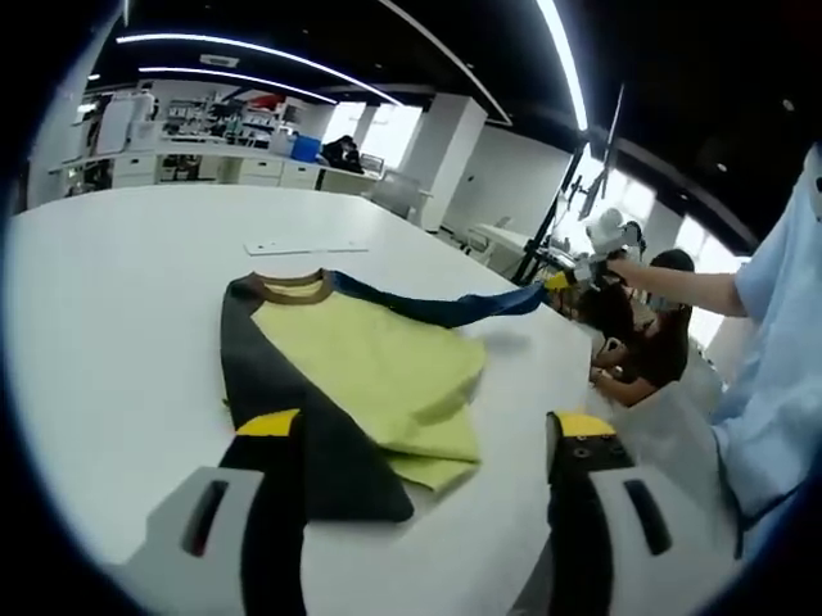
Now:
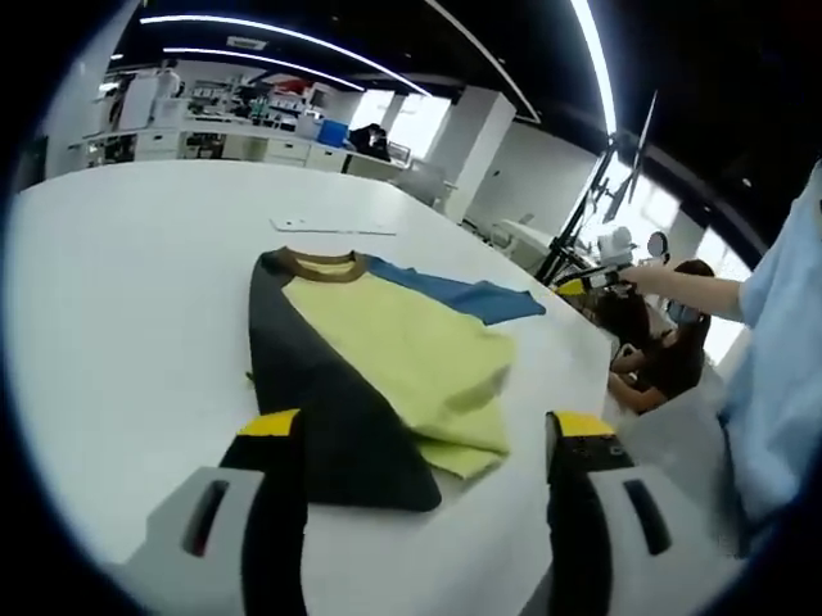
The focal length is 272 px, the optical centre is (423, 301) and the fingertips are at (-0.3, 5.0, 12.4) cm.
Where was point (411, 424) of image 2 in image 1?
[378, 440]
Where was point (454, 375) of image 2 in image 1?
[421, 388]
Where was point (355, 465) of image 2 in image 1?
[326, 481]
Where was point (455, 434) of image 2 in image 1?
[424, 446]
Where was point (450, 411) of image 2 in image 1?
[418, 424]
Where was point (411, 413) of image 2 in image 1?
[378, 430]
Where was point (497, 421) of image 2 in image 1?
[468, 430]
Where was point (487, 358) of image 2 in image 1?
[456, 369]
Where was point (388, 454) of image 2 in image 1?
[357, 470]
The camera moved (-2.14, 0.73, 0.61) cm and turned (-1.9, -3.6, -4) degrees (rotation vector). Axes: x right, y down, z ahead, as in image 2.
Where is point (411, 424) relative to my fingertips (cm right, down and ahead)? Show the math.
In image 1: (378, 440)
Lens distortion: too large to triangulate
Estimated depth ≈ 19.1 cm
Right of the camera ≈ -0.9 cm
Down from the camera ≈ 9.3 cm
From the fingertips = (right, down, depth) - fingertips = (-0.9, 9.3, 19.1) - (-0.3, 5.0, 12.4) = (-0.6, 4.3, 6.7) cm
Between the fingers? no
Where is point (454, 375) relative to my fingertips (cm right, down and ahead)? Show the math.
In image 1: (421, 388)
Lens distortion: small
Corrected for the turn = (421, 388) rotated by (1.9, 3.6, 4) degrees = (432, 378)
Shift in x = 432 - 454 = -22 px
Pixels from centre = 432 - 423 = 9 px
Depth = (focal length × move right - pixels from centre × move ahead) / shift = (272 × (-2.14) - 9 × 0.61) / (-22) = (-582.08 - 5.49) / (-22) = -587.57 / (-22) = 26.7 cm
Right of the camera ≈ 3.1 cm
Down from the camera ≈ 7.5 cm
From the fingertips = (right, down, depth) - fingertips = (3.1, 7.5, 26.7) - (-0.3, 5.0, 12.4) = (3.4, 2.5, 14.3) cm
Between the fingers? no
